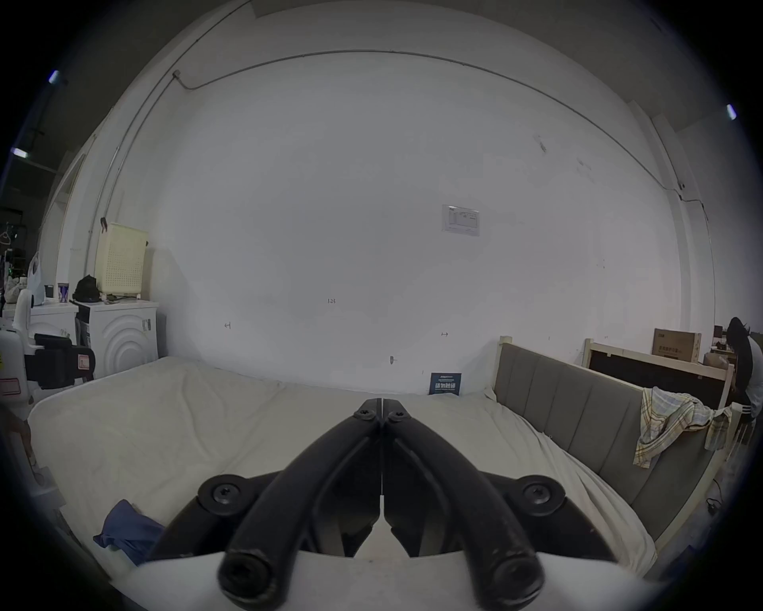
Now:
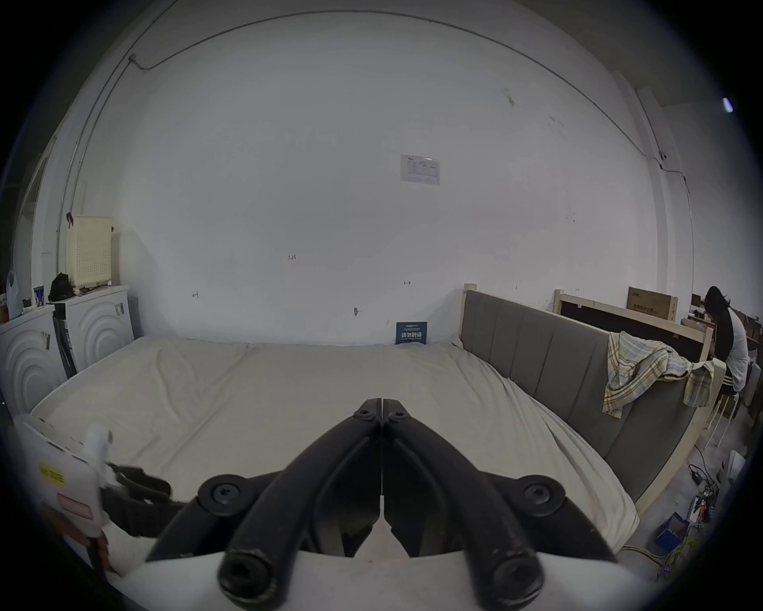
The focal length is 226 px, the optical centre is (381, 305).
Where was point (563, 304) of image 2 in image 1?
[593, 353]
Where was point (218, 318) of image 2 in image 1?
[249, 352]
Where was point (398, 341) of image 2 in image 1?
[432, 392]
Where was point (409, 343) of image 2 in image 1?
[442, 394]
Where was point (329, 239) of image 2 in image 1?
[370, 286]
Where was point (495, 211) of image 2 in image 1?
[530, 262]
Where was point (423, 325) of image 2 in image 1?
[458, 376]
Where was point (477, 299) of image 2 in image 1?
[513, 352]
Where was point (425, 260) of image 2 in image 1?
[462, 312]
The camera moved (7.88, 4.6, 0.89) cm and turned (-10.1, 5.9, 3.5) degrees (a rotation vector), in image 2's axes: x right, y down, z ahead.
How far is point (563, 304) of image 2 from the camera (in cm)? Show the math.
Match in image 1: (593, 353)
Lens distortion: too large to triangulate
Estimated depth ≈ 131.5 cm
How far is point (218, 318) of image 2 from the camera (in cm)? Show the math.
Match in image 1: (249, 352)
Lens distortion: too large to triangulate
Estimated depth ≈ 109.1 cm
